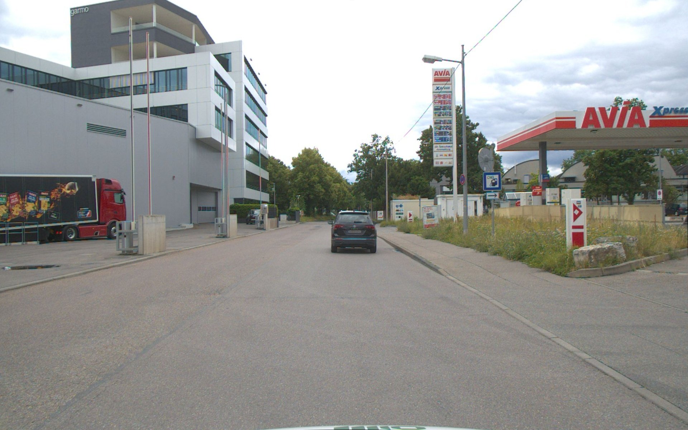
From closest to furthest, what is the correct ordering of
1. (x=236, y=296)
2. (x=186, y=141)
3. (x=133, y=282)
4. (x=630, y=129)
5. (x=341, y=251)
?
(x=236, y=296) → (x=133, y=282) → (x=341, y=251) → (x=630, y=129) → (x=186, y=141)

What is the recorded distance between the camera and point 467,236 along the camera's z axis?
2181 cm

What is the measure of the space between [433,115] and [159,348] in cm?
3235

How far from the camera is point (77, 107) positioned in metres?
41.1

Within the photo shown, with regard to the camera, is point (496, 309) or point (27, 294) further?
point (27, 294)

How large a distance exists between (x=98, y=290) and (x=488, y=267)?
904 centimetres

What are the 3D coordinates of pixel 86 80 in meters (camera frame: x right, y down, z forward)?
(-27.69, -13.18, 60.81)

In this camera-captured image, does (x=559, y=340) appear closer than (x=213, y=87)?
Yes

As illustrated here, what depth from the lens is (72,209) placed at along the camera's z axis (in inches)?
1400

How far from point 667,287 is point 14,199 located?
32.3m

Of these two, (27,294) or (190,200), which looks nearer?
(27,294)

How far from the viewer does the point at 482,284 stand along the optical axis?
40.0 feet

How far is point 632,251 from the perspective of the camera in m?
13.4

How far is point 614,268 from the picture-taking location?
12385 mm

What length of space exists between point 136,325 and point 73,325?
2.75 feet

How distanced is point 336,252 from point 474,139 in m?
51.3

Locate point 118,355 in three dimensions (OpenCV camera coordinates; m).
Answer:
(-2.47, 1.47, 6.19)

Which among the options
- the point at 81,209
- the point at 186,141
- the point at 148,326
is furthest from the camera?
the point at 186,141

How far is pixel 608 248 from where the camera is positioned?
12733 millimetres

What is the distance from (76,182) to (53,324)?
30997 mm

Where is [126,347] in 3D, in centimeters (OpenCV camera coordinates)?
(-255, 148, 661)

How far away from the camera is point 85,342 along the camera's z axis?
691 centimetres

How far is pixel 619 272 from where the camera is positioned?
40.5 feet
